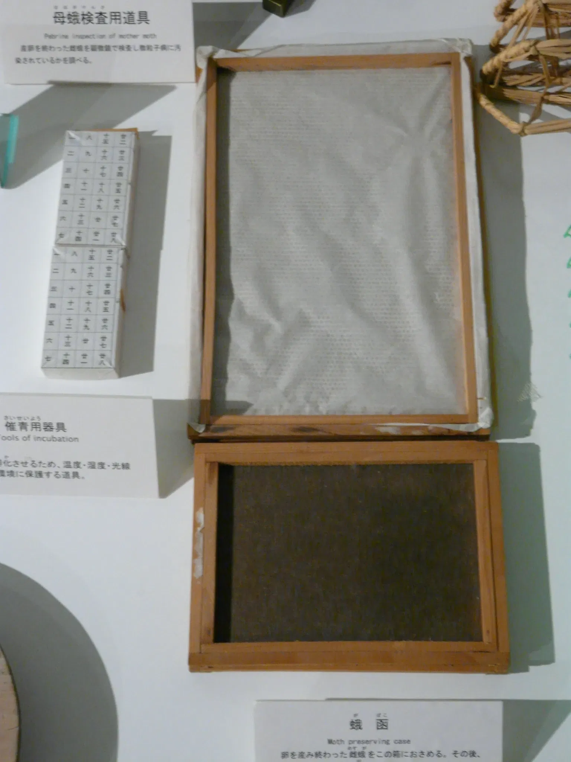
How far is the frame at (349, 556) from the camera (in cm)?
128.4
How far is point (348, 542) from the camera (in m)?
1.26
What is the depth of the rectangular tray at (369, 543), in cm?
128.4
